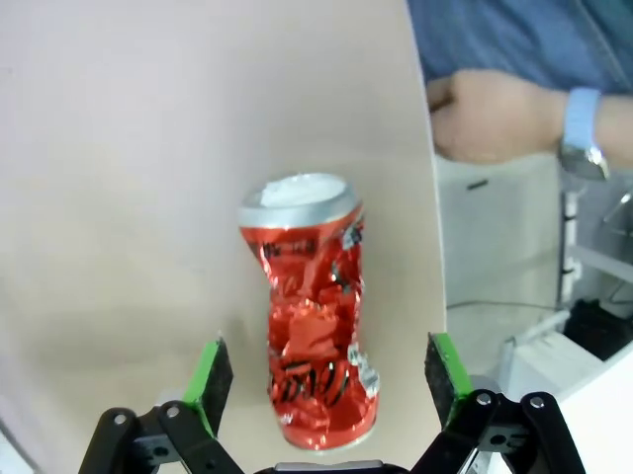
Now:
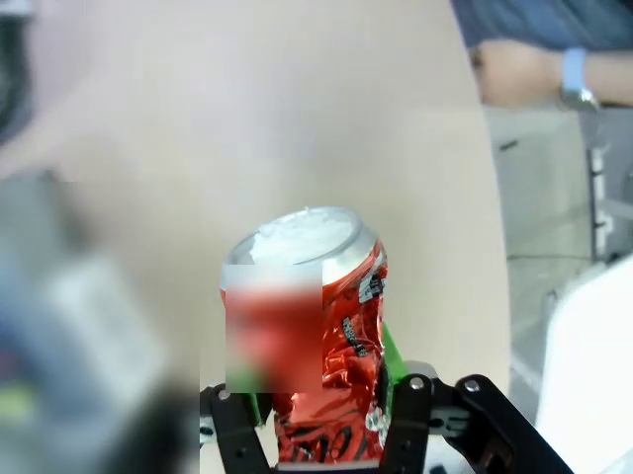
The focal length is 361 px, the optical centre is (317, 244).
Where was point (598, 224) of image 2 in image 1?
[566, 271]
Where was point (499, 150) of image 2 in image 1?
[466, 189]
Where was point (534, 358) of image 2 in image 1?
hidden
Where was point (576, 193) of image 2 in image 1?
[545, 238]
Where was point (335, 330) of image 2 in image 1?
moved
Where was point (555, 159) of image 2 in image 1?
[526, 202]
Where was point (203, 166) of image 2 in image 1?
[29, 283]
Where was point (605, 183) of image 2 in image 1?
[578, 228]
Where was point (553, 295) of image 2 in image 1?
[512, 342]
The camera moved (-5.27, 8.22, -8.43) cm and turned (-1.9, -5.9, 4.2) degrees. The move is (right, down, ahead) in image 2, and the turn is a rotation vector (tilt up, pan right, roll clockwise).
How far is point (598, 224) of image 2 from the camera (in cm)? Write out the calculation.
In image 1: (566, 271)
Lens distortion: too large to triangulate
Depth by eye ~ 130.8 cm
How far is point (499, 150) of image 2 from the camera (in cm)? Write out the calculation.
In image 1: (466, 189)
Lens distortion: too large to triangulate
Depth by eye ~ 118.6 cm
